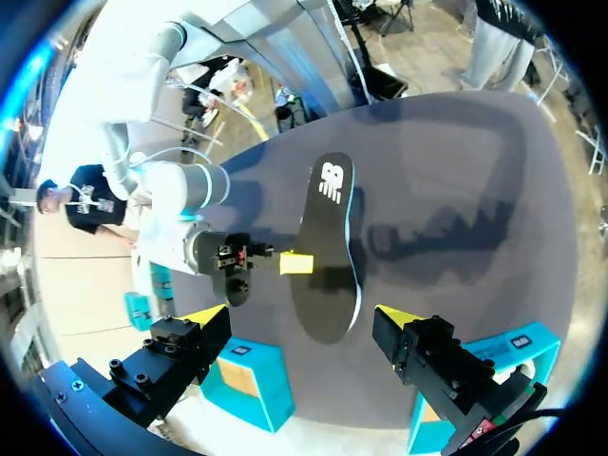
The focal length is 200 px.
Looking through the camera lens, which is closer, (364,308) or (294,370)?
(364,308)

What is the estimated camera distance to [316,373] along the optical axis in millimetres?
483

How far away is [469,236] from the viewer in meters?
0.33

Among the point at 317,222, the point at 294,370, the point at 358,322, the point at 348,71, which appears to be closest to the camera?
the point at 317,222

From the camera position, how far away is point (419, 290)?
38.1cm

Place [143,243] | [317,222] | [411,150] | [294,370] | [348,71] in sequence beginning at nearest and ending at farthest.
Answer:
[317,222]
[143,243]
[411,150]
[294,370]
[348,71]

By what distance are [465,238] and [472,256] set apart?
0.151 feet

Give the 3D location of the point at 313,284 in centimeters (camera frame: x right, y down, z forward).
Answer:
(1.5, 6.6, 24.9)

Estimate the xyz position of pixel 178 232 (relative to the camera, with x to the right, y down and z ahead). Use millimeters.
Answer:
(-212, -1, 297)

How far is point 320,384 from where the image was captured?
0.48 meters

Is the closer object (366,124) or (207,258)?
(207,258)

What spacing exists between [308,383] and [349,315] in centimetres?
45.0

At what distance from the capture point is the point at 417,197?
0.39 metres

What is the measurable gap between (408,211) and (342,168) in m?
0.24

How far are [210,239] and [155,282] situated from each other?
173.7cm

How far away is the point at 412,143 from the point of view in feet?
1.29

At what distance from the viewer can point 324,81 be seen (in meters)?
0.62

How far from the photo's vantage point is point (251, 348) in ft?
1.78

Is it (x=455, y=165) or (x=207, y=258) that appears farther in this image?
(x=455, y=165)

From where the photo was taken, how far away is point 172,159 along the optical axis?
6.303 ft

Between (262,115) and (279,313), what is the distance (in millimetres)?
1694

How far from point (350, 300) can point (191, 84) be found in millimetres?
2704

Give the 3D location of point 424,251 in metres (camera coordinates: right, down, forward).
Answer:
(0.267, 0.041, 0.382)
